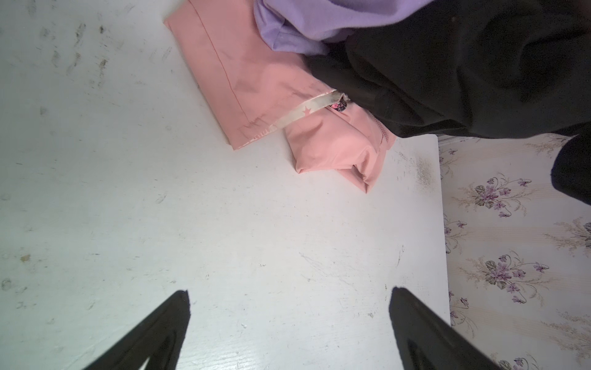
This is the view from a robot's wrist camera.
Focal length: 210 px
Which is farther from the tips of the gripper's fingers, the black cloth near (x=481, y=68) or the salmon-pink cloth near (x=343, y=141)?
salmon-pink cloth
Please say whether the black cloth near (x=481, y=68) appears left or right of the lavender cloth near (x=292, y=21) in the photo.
right
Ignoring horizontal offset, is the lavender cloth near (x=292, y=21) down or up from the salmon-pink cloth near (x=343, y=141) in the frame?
up
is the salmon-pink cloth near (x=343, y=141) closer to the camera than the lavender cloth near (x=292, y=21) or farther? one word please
farther
